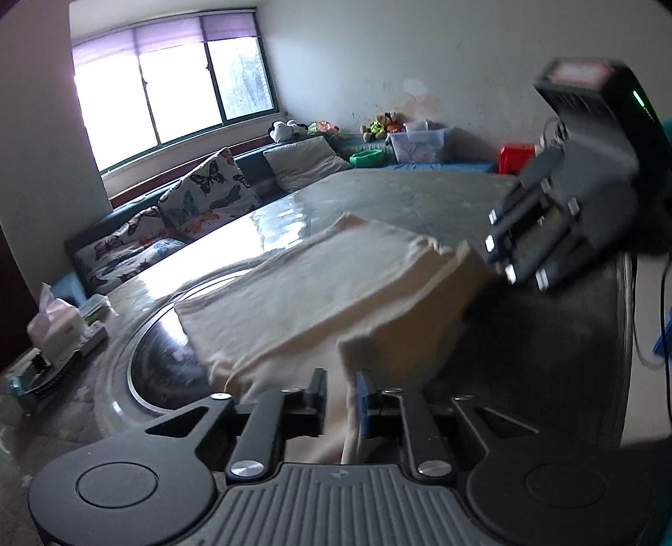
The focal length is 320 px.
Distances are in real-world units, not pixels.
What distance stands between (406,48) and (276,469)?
2.718 metres

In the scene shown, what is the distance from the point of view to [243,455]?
6.2cm

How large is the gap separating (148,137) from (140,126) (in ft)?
0.462

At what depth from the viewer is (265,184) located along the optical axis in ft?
7.687

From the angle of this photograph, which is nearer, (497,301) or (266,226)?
(497,301)

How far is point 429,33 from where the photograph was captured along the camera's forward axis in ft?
6.019

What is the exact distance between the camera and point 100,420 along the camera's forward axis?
0.224 metres

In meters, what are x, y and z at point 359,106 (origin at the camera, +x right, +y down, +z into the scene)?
(0.201, -1.492, 2.615)

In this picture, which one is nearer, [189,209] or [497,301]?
[497,301]

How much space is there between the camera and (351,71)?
8.067ft

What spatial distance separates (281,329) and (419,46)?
251.8 centimetres

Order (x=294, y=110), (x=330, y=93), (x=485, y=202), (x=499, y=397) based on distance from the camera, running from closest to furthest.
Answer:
(x=499, y=397) < (x=485, y=202) < (x=330, y=93) < (x=294, y=110)

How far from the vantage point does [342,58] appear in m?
2.432

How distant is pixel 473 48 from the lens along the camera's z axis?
1.697 m

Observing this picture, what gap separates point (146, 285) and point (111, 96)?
276.7 centimetres

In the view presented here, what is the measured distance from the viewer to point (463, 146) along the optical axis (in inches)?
85.42

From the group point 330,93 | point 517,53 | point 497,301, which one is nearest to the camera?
point 497,301

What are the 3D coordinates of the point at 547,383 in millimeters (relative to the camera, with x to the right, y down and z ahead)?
(143, 72, 174)

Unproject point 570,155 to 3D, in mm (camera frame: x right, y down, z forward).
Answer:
(171, -91, 179)

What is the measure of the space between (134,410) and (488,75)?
2.464m

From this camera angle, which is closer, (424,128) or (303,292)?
(303,292)

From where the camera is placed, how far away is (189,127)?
264.8 cm

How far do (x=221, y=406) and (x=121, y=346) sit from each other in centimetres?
35.2
